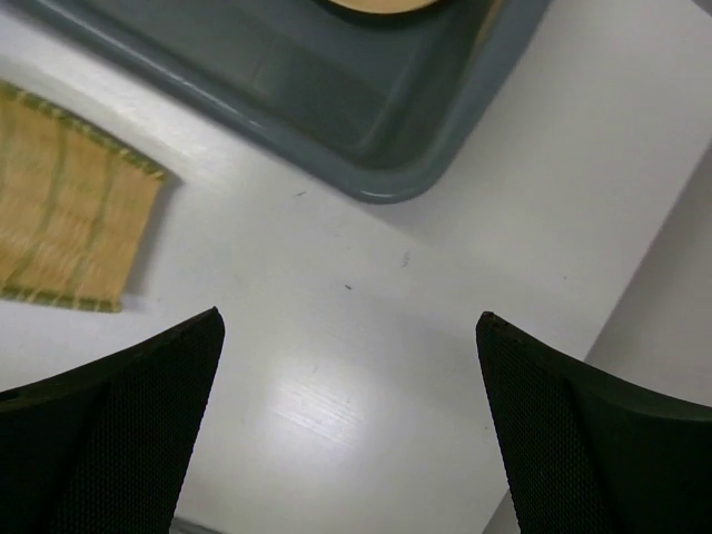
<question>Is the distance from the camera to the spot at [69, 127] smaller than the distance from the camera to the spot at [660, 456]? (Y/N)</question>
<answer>N</answer>
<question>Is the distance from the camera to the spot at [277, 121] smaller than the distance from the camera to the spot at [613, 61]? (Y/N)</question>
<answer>Y</answer>
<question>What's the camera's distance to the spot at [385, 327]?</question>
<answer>Looks like 44 centimetres.</answer>
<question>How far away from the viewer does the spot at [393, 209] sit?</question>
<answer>Approximately 42 centimetres.</answer>
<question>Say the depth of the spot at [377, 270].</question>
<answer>The spot at [377, 270] sits about 43 centimetres away.</answer>
